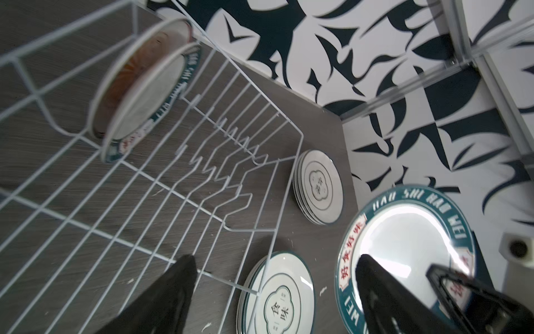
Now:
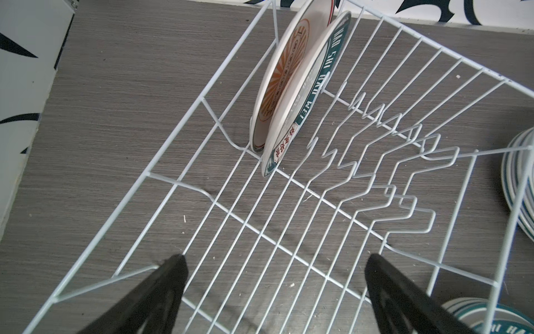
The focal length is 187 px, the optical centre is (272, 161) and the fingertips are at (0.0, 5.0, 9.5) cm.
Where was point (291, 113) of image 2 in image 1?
[142, 106]
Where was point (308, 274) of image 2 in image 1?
[148, 265]
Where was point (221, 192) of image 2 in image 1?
[25, 186]
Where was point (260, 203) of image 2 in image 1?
[94, 199]
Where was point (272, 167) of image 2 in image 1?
[116, 157]
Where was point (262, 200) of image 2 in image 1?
[98, 195]
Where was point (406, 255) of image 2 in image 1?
[237, 231]
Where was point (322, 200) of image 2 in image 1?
[172, 192]
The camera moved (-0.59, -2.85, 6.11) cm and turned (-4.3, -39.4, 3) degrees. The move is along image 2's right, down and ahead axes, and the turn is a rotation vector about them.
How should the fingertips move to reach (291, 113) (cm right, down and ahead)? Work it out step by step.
In image 1: (142, 106)
Lens distortion: small, but non-square pixels can throw off triangulation
Depth by eye ≈ 17.1 cm
Right of the camera ≈ 1.8 cm
Down from the camera ≈ -4.0 cm
From the fingertips = (right, down, depth) - fingertips = (1.8, -4.0, 17.1) - (0.0, 5.0, 9.5) = (1.8, -9.0, 7.6) cm
Between the fingers? no
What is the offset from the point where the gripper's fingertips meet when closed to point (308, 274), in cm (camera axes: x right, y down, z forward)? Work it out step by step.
In image 1: (148, 265)
Lens distortion: small
With the camera's turn undone = (148, 265) rotated by (4.3, 39.4, -3) degrees = (297, 235)
Disparity in y = 235 - 274 = -39 px
Pixels from centre = 235 - 161 = 74 px
Depth = (focal length × move down - pixels from centre × move ahead) / disparity = (187 × (-2.85) - 74 × 6.11) / (-39) = (-532.95 - 452.14) / (-39) = -985.09 / (-39) = 25.3 cm
Right of the camera ≈ 4.9 cm
Down from the camera ≈ 14.4 cm
From the fingertips = (right, down, depth) - fingertips = (4.9, 14.4, 25.3) - (0.0, 5.0, 9.5) = (4.9, 9.4, 15.8) cm
Between the fingers? no
